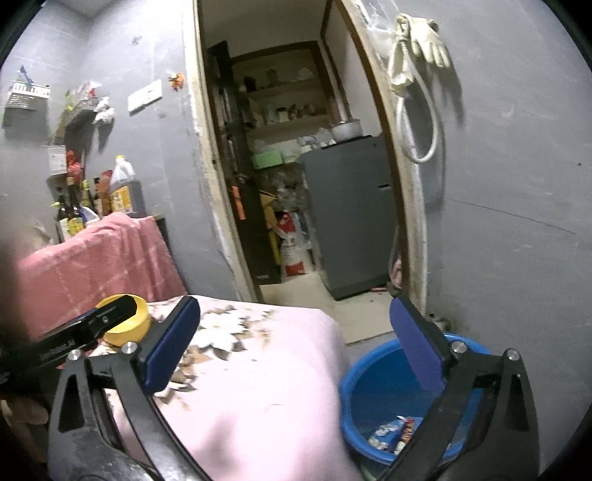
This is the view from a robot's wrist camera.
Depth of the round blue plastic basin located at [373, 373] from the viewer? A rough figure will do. 35 centimeters
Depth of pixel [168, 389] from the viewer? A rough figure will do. 25 centimeters
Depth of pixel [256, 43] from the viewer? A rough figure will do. 154 centimeters
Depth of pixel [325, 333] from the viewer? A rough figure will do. 38 centimeters
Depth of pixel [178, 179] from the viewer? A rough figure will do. 75 centimeters
